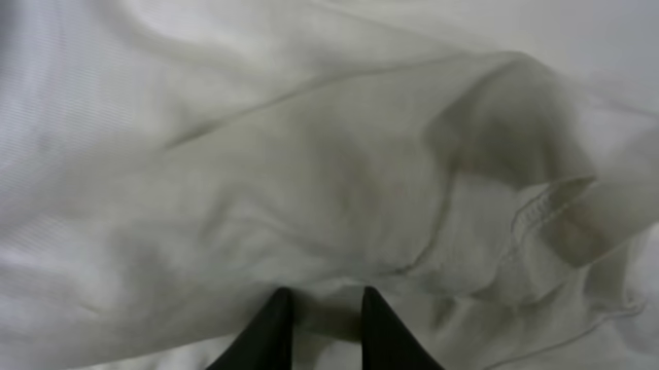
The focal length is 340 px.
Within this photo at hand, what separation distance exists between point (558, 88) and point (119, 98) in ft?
0.414

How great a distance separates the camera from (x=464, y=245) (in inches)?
3.87

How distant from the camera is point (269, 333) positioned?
0.067 m

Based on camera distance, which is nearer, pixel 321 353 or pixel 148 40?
pixel 148 40

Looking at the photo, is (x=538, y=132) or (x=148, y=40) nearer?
(x=148, y=40)

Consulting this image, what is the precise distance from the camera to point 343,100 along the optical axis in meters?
0.092

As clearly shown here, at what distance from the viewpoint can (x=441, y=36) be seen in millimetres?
95

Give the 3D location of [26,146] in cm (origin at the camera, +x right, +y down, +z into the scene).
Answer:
(-7.3, -1.0, 7.9)

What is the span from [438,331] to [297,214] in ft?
0.195

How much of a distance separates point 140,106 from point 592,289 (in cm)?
14.8

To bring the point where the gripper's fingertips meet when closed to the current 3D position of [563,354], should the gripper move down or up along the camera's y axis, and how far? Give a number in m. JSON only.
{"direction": "down", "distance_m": 0.024}

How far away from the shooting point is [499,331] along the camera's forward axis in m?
0.107

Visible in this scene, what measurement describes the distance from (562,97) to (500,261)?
0.056m

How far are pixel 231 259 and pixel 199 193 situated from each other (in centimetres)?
2.0

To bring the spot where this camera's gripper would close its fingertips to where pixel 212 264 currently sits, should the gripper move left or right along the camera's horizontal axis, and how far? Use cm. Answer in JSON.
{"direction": "left", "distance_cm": 3.1}

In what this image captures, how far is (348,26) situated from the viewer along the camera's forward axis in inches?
3.51

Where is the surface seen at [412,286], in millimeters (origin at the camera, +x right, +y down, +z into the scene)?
(24, 30, 99)

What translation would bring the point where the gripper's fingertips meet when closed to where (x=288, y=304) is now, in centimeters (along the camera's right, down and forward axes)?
(-1.0, -0.2, -0.7)

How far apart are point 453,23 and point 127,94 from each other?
89 millimetres

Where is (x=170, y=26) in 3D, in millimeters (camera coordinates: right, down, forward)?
(-39, -39, 81)

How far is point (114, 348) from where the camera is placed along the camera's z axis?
0.091 meters

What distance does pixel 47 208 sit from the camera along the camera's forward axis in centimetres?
8.2

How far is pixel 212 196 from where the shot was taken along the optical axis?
0.292ft

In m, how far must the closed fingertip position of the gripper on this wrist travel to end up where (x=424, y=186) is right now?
0.044
